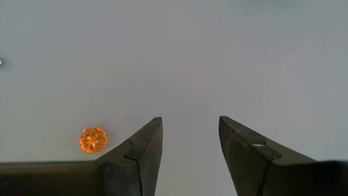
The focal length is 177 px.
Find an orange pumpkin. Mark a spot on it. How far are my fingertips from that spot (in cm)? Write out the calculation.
Where the fingertips would meet: pixel (190, 127), depth ≈ 10.9 cm
Orange pumpkin: pixel (92, 139), depth ≈ 16.0 cm
Ahead = object depth − fingertip depth = 16.0 − 10.9 = 5.1 cm
Right of the fingertips ≈ -8.4 cm
Down from the fingertips ≈ 2.0 cm
Total distance = √(ahead² + right² + down²) = √(5.1² + (-8.4)² + 2.0²) = 10.0 cm
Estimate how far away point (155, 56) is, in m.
0.171
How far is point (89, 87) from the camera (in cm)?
16.4
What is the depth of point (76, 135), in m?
0.163
